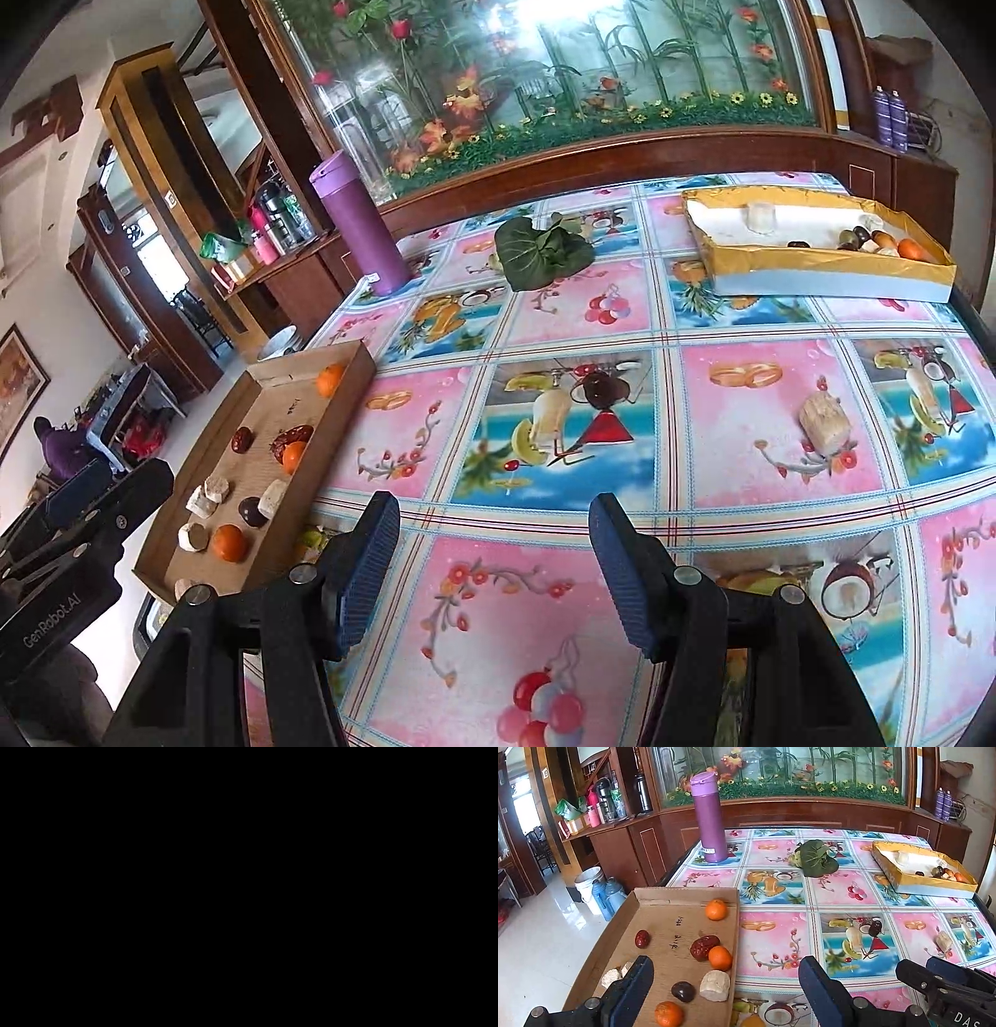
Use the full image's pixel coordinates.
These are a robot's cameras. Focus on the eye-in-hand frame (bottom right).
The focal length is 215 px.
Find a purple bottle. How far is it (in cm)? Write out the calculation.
Pixel: (708, 817)
Opposite edges: (696, 819), (721, 815)
Apparent span = √((721 - 696)² + (819 - 815)²) = 25 px
Real span ≈ 5.9 cm
Depth = focal length · real span / apparent span = 215 · 5.9 / 25 = 50.7 cm
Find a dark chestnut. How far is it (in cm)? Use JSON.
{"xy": [682, 991], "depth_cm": 23.0}
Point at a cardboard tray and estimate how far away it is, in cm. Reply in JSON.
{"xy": [654, 908], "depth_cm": 39.1}
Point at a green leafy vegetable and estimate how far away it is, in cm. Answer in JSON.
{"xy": [816, 860], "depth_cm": 42.2}
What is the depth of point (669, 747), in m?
1.137
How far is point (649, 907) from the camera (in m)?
0.395
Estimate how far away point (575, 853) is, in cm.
164.0
